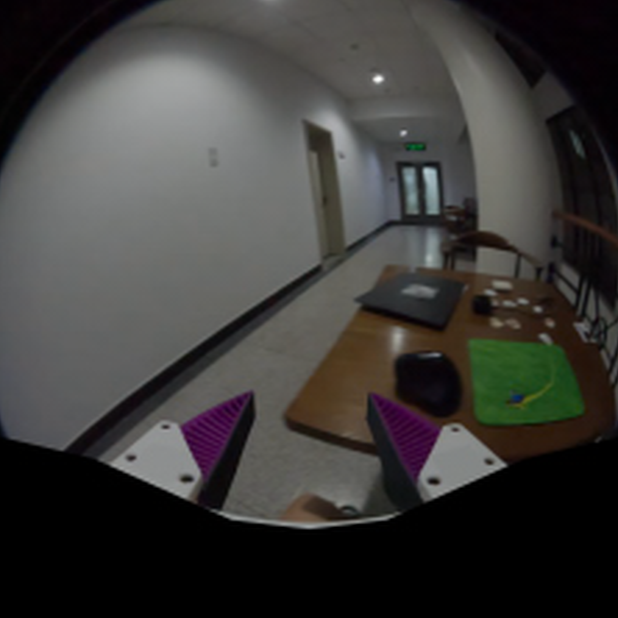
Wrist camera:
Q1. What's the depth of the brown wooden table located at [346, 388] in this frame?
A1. about 35.1 cm

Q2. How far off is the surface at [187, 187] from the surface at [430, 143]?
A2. about 625.6 cm

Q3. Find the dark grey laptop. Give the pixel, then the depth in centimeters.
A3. [410, 296], 58.6 cm

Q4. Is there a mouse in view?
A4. yep

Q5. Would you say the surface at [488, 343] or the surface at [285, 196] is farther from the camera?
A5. the surface at [285, 196]

